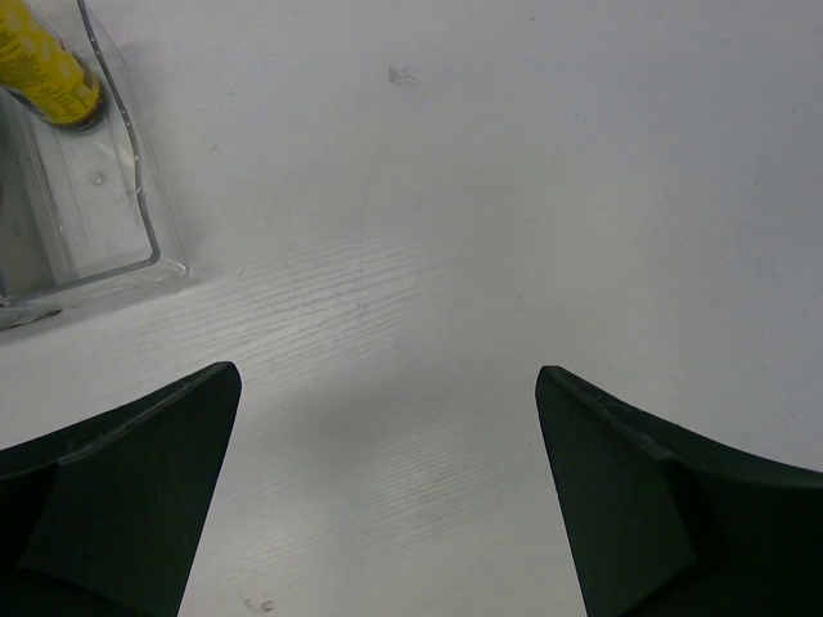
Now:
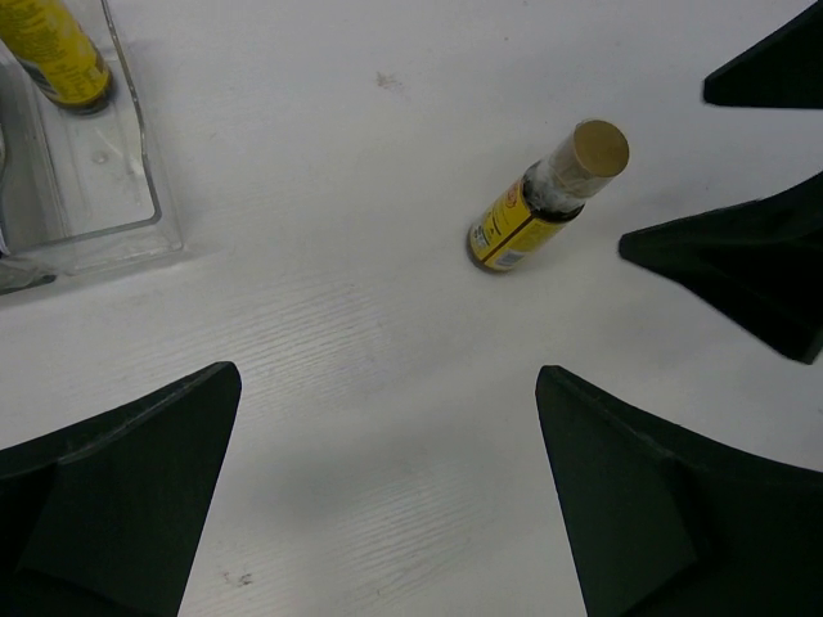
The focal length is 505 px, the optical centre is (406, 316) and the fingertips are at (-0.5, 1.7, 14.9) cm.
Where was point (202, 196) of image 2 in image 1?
[205, 215]
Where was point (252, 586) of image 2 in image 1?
[274, 612]
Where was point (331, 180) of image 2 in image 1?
[341, 191]
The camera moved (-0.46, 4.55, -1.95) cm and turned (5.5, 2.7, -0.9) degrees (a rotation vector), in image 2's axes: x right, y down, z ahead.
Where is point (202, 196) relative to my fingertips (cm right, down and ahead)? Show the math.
Match in image 1: (205, 215)
Lens distortion: small
Without the rotation = (205, 215) rotated by (-5.5, -2.7, 0.9) degrees = (181, 260)
Parallax in y = 260 - 196 = 64 px
Pixels from centre = 260 - 316 = -56 px
Depth = (focal length · move down - pixels from centre · move ahead) / parallax = (505 · 4.55 - (-56) · (-1.95)) / 64 = (2297.75 - 109.2) / 64 = 2188.55 / 64 = 34.2 cm
Right of the camera ≈ -13.9 cm
Down from the camera ≈ -8.3 cm
Offset = (right, down, depth) - fingertips = (-13.9, -8.3, 34.2) - (-0.5, 1.7, 14.9) = (-13.4, -10.0, 19.3) cm
Would closing now pinch that exact spot? no
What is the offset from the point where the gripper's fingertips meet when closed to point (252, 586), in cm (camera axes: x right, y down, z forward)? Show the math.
Match in image 1: (274, 612)
Lens distortion: small
Without the rotation = (274, 612) rotated by (-5.5, -2.7, 0.9) degrees = (233, 684)
Parallax in y = 684 - 586 = 98 px
Pixels from centre = 684 - 316 = 368 px
Depth = (focal length · move down - pixels from centre · move ahead) / parallax = (505 · 4.55 - 368 · (-1.95)) / 98 = (2297.75 - (-717.6)) / 98 = 3015.35 / 98 = 30.8 cm
Right of the camera ≈ -9.5 cm
Down from the camera ≈ 16.7 cm
Offset = (right, down, depth) - fingertips = (-9.5, 16.7, 30.8) - (-0.5, 1.7, 14.9) = (-9.0, 15.0, 15.9) cm
Would closing now pinch that exact spot? no
